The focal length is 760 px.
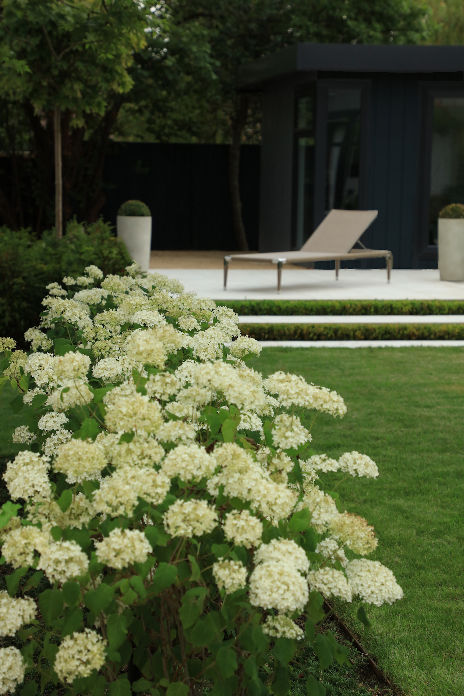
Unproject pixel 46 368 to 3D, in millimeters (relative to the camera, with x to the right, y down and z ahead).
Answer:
(-512, 56, 2096)

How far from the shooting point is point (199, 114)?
18.7 metres

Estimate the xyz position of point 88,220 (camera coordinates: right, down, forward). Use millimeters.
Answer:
(-3004, -2666, 15852)

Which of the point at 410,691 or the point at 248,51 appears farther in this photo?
the point at 248,51

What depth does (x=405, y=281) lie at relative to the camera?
442 inches

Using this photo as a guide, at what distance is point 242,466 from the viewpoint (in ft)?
5.04

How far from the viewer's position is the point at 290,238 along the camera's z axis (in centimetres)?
1388

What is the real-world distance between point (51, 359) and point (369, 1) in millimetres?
17719

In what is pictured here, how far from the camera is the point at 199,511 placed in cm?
141

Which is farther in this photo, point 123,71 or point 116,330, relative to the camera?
point 123,71

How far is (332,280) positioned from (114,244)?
4.88 m

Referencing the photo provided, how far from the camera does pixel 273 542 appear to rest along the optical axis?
1.49m

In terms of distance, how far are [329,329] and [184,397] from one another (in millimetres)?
5766

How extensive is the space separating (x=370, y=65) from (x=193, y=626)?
471 inches

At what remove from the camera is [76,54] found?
8414 millimetres

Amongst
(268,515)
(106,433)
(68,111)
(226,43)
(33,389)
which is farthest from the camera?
(226,43)

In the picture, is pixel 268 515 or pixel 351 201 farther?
pixel 351 201

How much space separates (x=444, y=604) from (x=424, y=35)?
18.3 meters

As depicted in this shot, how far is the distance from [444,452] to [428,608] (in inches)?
67.3

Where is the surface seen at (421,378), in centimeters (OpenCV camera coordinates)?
(147, 24, 588)

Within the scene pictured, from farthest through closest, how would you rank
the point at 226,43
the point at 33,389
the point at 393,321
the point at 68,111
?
1. the point at 226,43
2. the point at 68,111
3. the point at 393,321
4. the point at 33,389

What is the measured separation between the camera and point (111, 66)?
812 centimetres

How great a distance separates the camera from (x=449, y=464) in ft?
13.3
